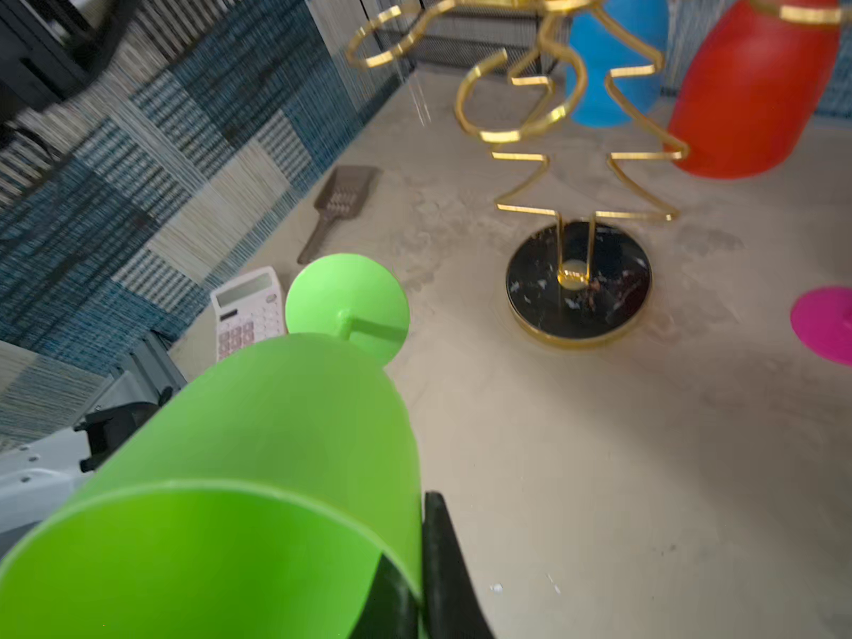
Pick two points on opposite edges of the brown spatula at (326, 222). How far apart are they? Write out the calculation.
Physical size ≈ 20.4 cm
Opposite edges: (300, 263), (363, 166)
Size in pixels = √((363 - 300)² + (263 - 166)²) = 116 px
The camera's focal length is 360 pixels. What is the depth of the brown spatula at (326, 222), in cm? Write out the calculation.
Distance from the camera = focal length × physical size / size in pixels = 360 × 20.4 / 116 = 63.3 cm
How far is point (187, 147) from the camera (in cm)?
58.1
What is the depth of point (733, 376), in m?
0.335
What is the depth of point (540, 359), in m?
0.401
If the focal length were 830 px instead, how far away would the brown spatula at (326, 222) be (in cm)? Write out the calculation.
Distance from the camera = focal length × physical size / size in pixels = 830 × 20.4 / 116 = 146.0 cm
